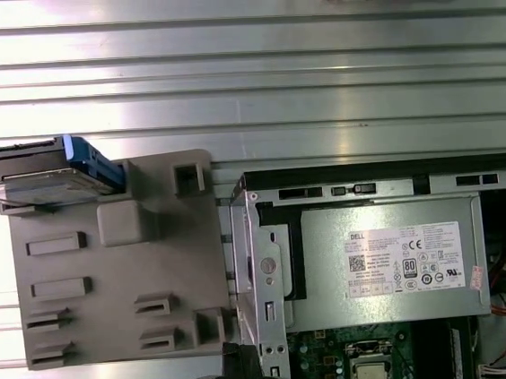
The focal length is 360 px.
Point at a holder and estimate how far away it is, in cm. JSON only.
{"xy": [121, 270], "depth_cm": 37.0}
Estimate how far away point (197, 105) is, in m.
0.386
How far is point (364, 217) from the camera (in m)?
0.225
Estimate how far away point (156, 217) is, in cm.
37.2
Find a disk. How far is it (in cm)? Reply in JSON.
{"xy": [40, 175], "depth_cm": 23.1}
